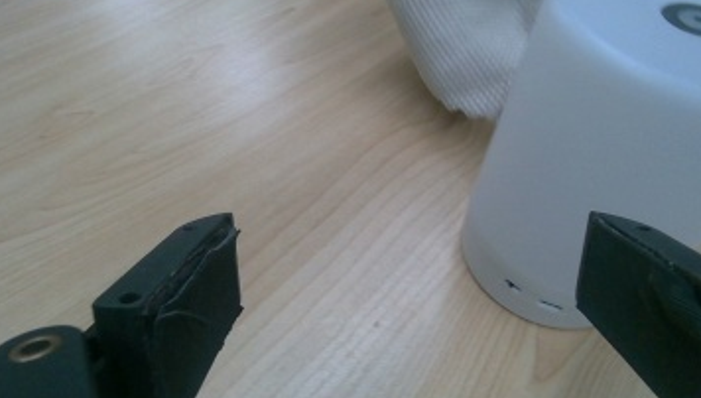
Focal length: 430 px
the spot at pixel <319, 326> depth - 18 centimetres
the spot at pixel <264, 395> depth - 16 centimetres
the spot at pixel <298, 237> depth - 21 centimetres
